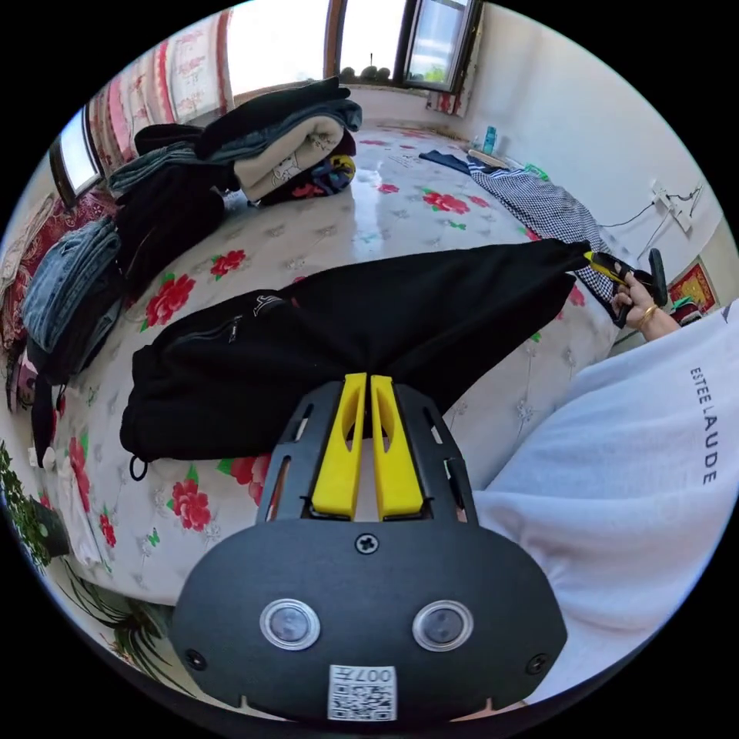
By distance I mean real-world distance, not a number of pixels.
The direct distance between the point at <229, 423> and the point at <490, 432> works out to 46 cm.
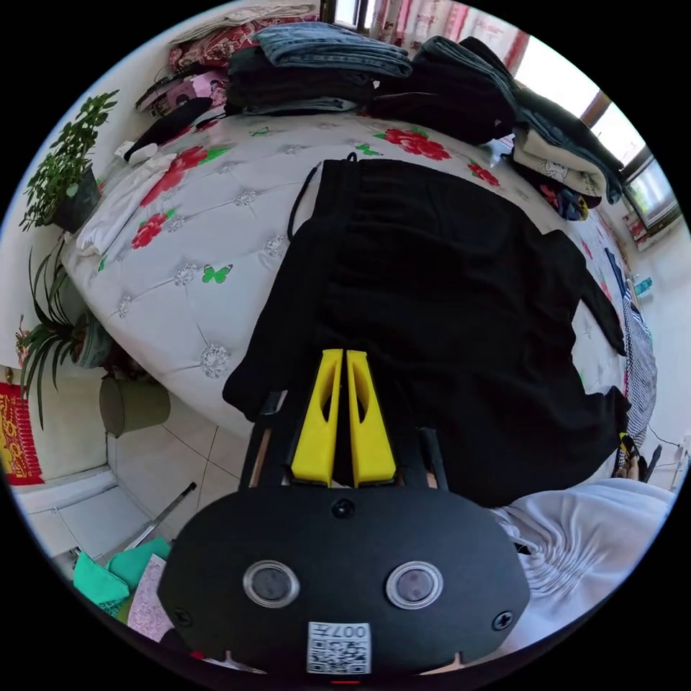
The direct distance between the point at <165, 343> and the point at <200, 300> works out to 9 cm.
